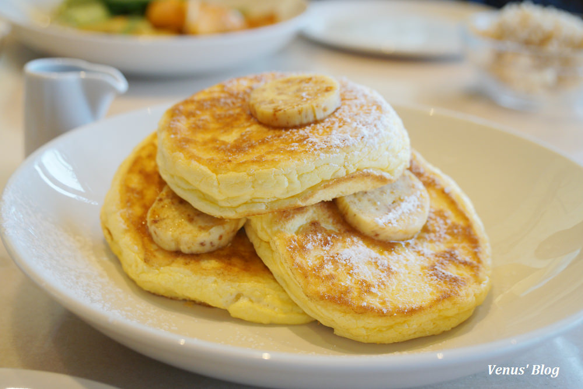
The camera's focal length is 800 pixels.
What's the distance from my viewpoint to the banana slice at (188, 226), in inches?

Somewhere near 13.8 inches.

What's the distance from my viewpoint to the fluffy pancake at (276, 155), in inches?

Somewhere near 13.2 inches.

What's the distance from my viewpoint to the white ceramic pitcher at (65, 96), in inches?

Somewhere near 18.0 inches.

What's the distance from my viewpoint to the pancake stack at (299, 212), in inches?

Somewhere near 13.7 inches.

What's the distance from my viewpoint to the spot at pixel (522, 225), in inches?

Somewhere near 15.5 inches.

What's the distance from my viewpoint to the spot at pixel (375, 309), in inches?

Somewhere near 12.7 inches.

